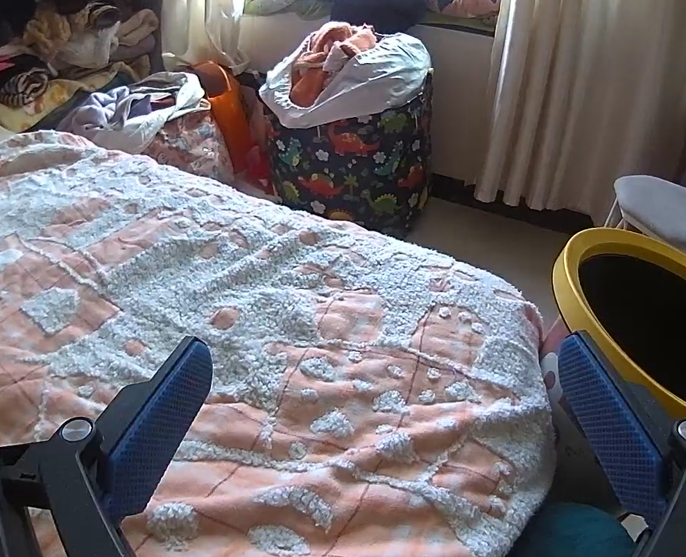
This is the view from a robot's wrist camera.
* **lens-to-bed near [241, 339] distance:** 288 mm.
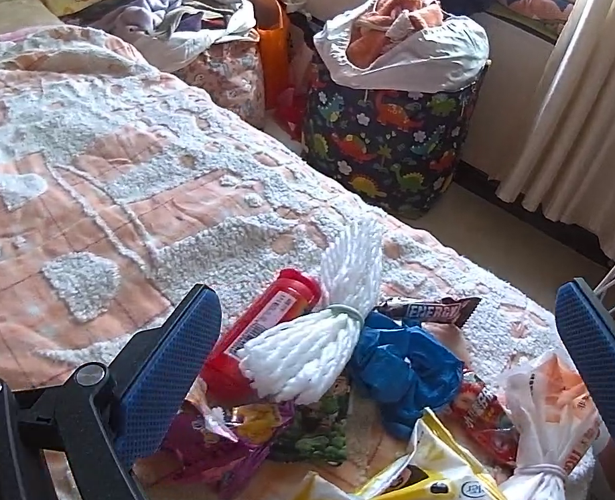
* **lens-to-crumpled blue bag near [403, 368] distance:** 222 mm.
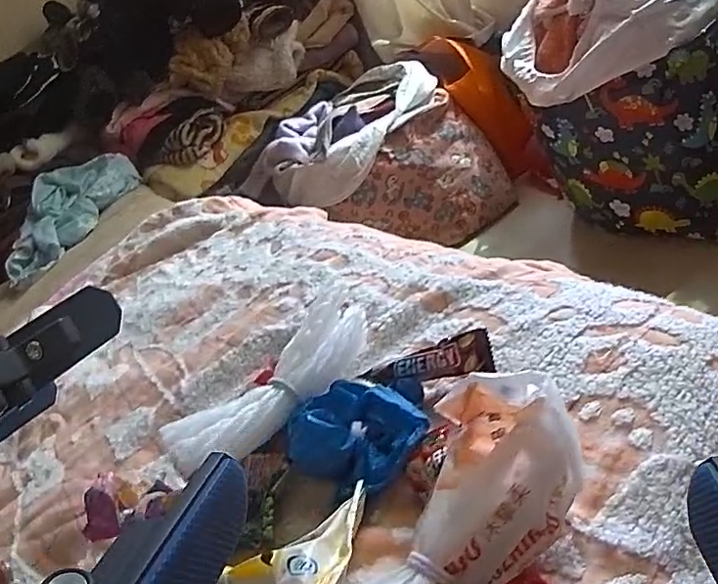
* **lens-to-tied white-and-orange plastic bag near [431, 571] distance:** 184 mm.
